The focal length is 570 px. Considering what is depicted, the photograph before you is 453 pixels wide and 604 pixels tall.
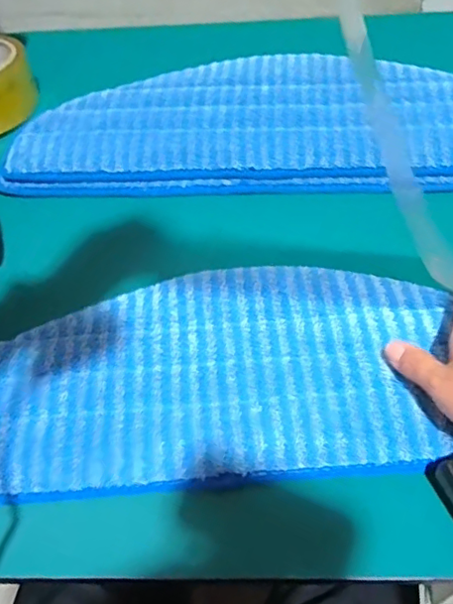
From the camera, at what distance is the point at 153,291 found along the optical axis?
45.2 cm

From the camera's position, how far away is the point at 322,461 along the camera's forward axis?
36.5 cm

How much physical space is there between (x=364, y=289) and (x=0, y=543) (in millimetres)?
300

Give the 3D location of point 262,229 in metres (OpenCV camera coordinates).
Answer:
(0.033, -0.064, 0.511)

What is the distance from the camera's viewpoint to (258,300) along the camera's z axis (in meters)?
0.433

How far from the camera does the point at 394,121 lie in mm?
511

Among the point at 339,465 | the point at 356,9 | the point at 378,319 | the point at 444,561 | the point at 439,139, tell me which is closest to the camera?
the point at 444,561

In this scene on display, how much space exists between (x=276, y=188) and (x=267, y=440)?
238 millimetres

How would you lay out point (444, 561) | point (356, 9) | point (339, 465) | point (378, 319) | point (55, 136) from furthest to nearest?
point (356, 9) → point (55, 136) → point (378, 319) → point (339, 465) → point (444, 561)

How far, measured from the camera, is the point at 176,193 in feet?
1.724

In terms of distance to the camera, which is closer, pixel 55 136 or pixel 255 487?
pixel 255 487

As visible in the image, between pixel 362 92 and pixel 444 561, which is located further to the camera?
pixel 362 92

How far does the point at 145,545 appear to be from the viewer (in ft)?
1.182

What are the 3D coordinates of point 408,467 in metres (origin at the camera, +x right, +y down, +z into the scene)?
(0.117, 0.106, 0.360)

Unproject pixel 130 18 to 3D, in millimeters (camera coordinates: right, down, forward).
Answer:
(-111, -332, 683)

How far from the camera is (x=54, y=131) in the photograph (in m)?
0.547

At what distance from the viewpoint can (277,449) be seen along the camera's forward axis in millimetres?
369

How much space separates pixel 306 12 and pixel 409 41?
0.124 m

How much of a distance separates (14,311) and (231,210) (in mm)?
200

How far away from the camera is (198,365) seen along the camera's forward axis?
40.9 cm

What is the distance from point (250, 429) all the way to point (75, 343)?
0.148 metres

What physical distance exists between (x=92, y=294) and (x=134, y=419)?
14.3cm
